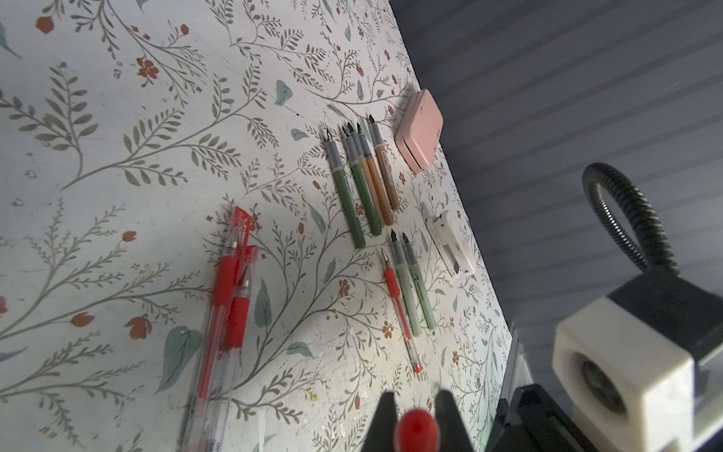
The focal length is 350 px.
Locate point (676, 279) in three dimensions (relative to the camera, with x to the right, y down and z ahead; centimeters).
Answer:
(8.6, 1.4, 8.4)

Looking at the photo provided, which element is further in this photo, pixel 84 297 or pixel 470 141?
pixel 470 141

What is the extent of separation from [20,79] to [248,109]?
132 millimetres

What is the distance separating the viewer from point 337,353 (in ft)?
1.014

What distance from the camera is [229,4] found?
0.315 meters

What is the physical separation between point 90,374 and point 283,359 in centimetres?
11.1

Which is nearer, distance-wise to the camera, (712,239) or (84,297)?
(84,297)

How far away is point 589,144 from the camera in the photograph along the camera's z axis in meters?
0.575

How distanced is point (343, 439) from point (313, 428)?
3.4cm

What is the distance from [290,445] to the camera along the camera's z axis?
25.4 centimetres

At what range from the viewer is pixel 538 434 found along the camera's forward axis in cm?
13.9

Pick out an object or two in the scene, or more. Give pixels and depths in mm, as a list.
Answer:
- red pen cap (416,438): 71 mm

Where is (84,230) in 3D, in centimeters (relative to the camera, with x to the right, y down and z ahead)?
(-13.7, 0.2, 19.8)

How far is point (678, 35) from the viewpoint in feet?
1.542

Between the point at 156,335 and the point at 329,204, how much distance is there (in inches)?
7.05

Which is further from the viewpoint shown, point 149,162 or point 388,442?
point 149,162

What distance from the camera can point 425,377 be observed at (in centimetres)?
40.7

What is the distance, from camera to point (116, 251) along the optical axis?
0.678 feet
